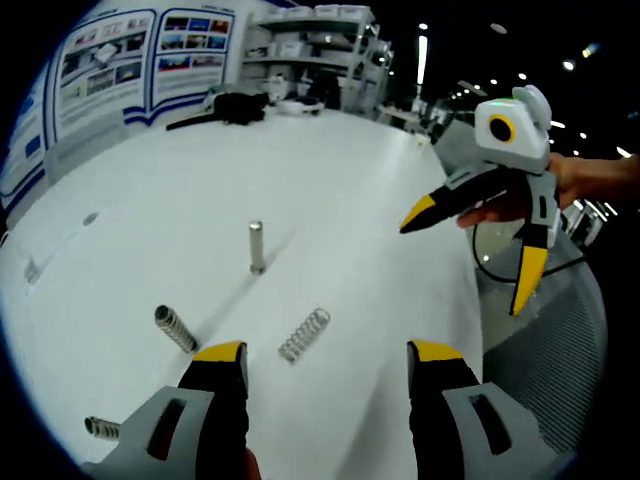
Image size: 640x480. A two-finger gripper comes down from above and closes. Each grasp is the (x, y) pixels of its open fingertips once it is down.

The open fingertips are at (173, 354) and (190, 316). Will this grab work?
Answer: Yes

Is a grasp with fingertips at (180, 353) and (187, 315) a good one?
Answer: Yes

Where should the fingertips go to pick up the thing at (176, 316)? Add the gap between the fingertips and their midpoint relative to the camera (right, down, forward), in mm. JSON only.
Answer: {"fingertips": [[153, 323], [209, 345]], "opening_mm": 51, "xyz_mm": [-102, 63, 115]}

